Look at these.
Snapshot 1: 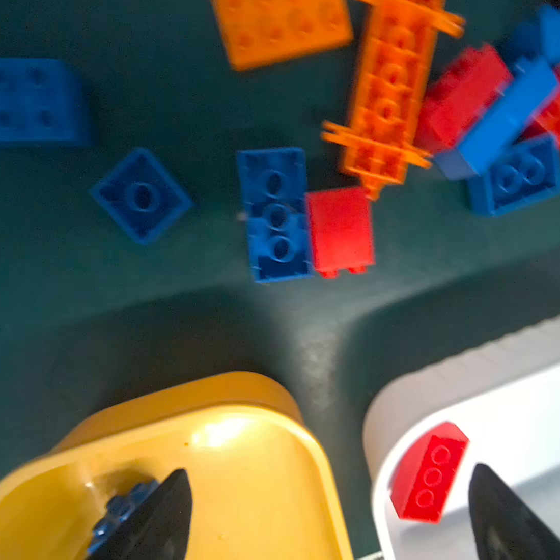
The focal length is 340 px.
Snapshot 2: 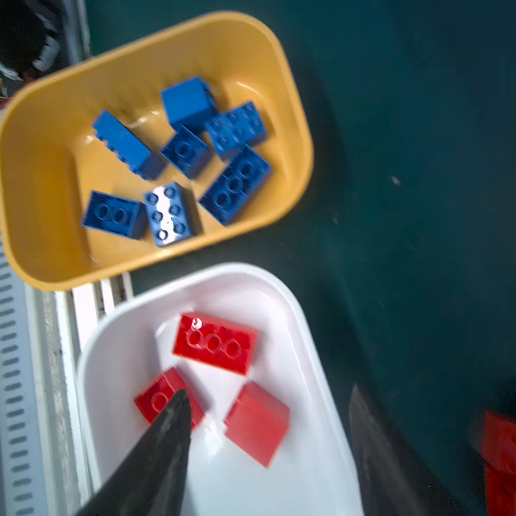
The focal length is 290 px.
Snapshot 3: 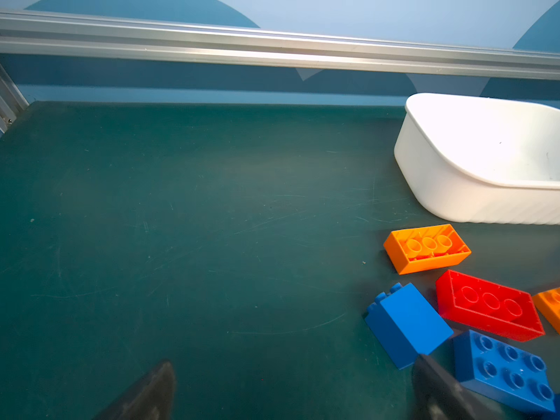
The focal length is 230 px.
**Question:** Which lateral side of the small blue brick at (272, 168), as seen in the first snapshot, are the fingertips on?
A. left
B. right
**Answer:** B.

